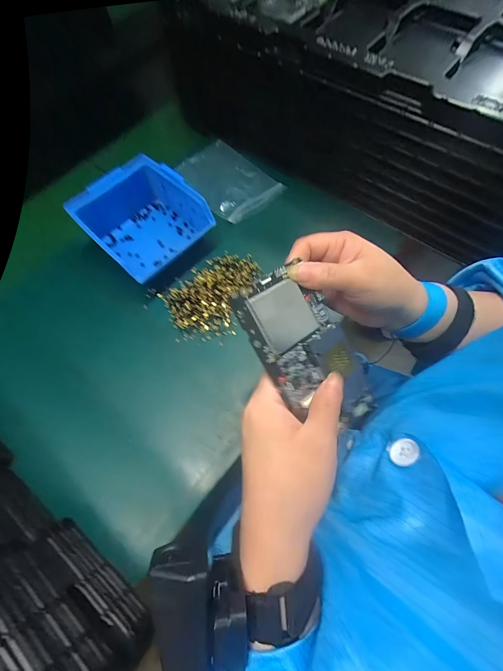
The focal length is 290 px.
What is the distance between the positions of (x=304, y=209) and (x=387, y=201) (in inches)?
4.27

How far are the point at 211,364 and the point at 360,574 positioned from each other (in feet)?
0.719

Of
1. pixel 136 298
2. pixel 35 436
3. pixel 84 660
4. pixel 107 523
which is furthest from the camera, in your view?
pixel 136 298

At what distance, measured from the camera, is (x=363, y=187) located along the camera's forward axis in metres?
0.369

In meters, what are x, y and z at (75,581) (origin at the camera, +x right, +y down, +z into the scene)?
(-0.137, 0.192, 0.224)

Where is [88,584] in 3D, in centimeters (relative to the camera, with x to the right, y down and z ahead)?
(-12.9, 19.7, 22.8)

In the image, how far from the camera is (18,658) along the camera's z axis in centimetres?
16.1

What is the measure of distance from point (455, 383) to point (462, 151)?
0.230 metres

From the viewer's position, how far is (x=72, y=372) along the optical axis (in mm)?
322

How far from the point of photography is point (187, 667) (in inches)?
5.39

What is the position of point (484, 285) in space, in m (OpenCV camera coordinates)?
(0.240, -0.051, 0.297)

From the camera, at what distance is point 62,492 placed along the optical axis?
0.905 ft

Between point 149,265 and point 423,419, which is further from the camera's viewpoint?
point 149,265

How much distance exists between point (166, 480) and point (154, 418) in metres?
0.061

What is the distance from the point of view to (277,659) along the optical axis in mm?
142

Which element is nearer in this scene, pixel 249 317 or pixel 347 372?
pixel 249 317

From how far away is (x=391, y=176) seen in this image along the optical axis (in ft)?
1.106

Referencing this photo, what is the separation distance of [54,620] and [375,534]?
21.9 cm

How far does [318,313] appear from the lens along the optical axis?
21.0 centimetres

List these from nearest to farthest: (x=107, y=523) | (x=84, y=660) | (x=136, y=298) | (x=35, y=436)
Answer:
(x=84, y=660)
(x=107, y=523)
(x=35, y=436)
(x=136, y=298)

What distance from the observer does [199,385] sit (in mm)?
313

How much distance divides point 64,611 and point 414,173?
50.1cm

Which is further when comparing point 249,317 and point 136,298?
point 136,298
